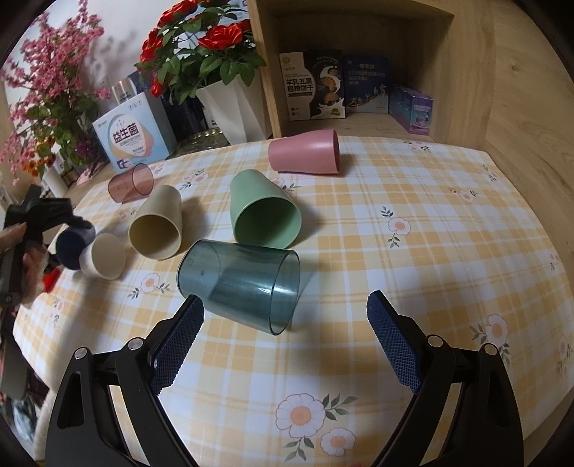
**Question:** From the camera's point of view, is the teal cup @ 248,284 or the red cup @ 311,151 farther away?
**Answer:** the red cup

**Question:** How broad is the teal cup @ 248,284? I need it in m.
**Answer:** 0.061 metres

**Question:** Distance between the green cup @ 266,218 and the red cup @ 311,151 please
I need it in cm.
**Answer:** 12.0 centimetres

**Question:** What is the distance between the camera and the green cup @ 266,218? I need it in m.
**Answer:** 0.274 metres

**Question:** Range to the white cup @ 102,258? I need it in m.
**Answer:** 0.228 metres

